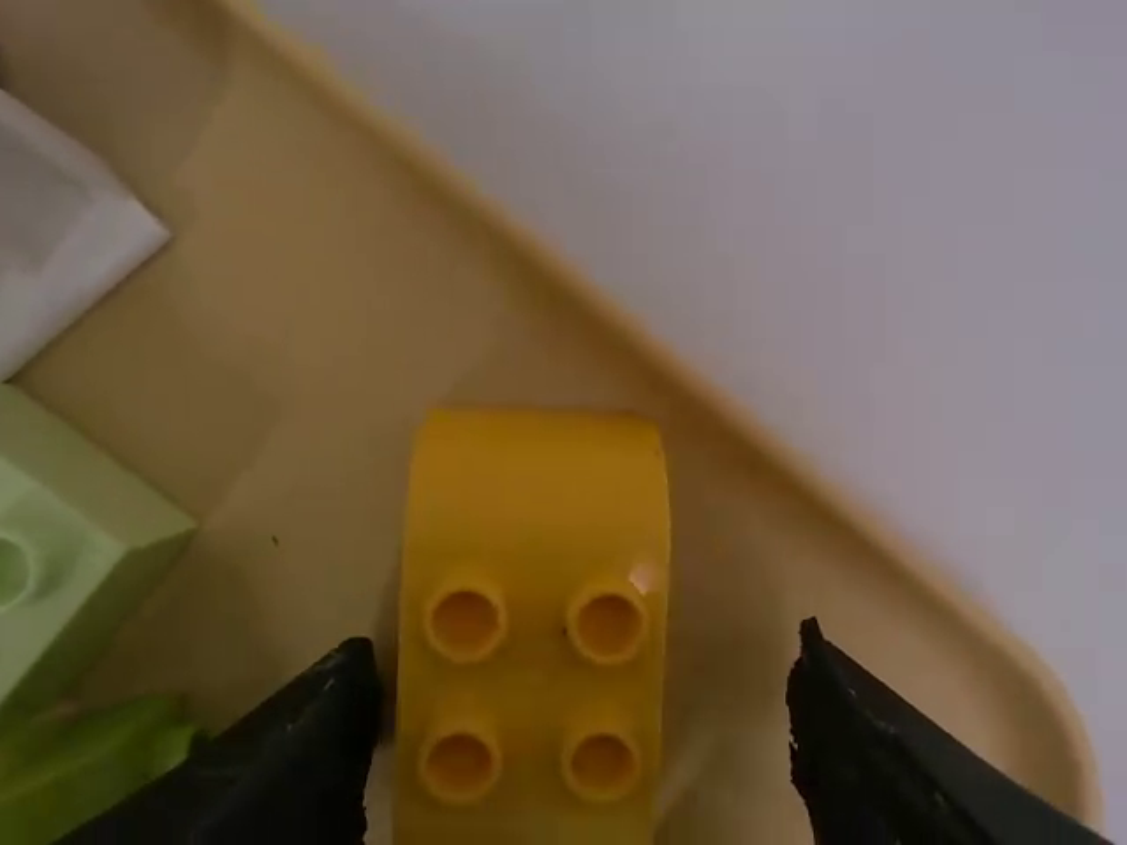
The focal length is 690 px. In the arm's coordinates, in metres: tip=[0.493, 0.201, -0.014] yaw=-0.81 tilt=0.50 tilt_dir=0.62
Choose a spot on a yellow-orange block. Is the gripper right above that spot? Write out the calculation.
Yellow-orange block: at (532, 530)
Where the gripper would land: (582, 678)
Error right in the picture ≈ -0.006 m
Error up in the picture ≈ 0.022 m
Picture right, in the arm's axes = (cos(yaw), sin(yaw)) = (cos(-0.81), sin(-0.81)) = (0.689, -0.724)
Picture up, in the arm's axes = (-sin(yaw), cos(yaw)) = (0.724, 0.689)
Move = error right × picture right + error up × picture up = -0.006 × (0.689, -0.724) + 0.022 × (0.724, 0.689) = (0.012, 0.020) m
Goal = tip + move = (0.493, 0.201) + (0.012, 0.020) = (0.505, 0.221) m
Distance to move = √(0.012² + 0.020²) = 0.023 m
Lined up (within 0.02 m)? 0.023 ≥ 0.02, so no
